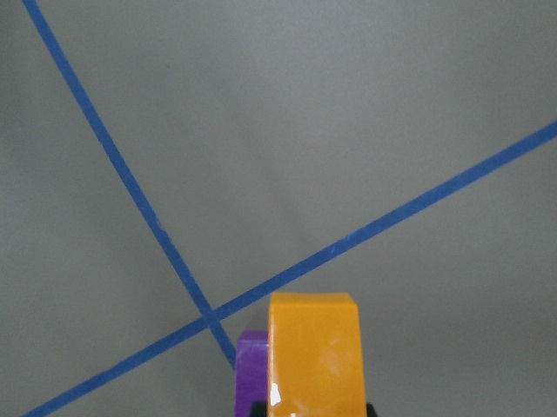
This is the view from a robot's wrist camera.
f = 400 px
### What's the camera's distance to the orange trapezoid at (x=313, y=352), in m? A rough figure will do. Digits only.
0.13

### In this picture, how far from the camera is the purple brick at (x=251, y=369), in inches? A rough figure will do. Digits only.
11

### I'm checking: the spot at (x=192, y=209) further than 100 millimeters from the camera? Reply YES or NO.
YES

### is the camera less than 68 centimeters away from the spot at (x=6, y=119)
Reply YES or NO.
YES

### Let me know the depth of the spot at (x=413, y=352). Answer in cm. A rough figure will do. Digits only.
30

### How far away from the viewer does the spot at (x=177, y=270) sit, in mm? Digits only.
321

